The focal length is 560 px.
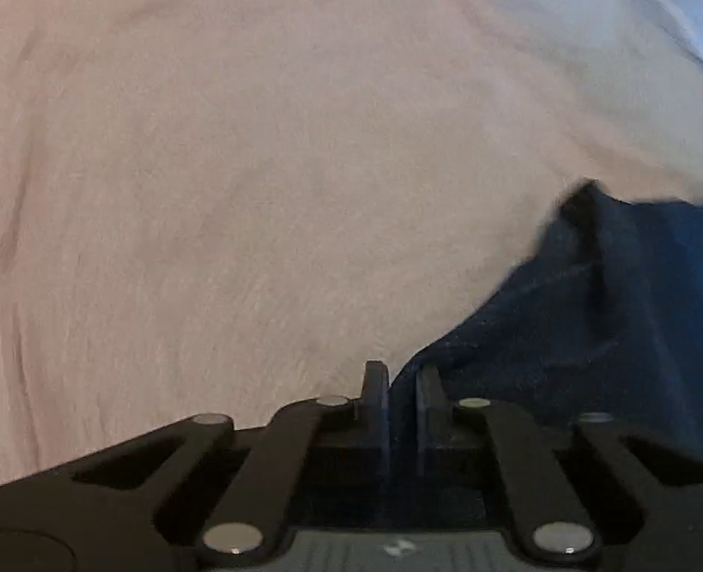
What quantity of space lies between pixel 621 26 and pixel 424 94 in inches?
10.54

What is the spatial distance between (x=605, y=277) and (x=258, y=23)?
7.84 inches

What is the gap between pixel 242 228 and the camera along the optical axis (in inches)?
7.55

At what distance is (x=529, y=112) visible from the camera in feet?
0.940

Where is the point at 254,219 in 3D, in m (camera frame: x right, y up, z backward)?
(-0.035, 0.023, -0.195)

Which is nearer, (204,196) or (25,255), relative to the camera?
(25,255)

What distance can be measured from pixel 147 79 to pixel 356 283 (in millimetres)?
125

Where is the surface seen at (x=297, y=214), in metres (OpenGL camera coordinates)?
(-0.020, 0.026, -0.202)

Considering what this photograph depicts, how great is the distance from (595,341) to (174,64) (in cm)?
20.4

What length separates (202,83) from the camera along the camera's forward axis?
0.222 meters

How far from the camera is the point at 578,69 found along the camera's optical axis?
332 mm

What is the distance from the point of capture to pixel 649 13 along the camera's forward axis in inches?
17.47

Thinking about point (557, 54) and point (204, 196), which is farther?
point (557, 54)

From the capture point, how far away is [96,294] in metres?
0.163

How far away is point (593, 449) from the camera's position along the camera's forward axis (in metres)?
0.081

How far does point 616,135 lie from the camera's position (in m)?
0.305

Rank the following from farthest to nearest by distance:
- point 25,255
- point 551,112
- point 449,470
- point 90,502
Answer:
1. point 551,112
2. point 25,255
3. point 449,470
4. point 90,502
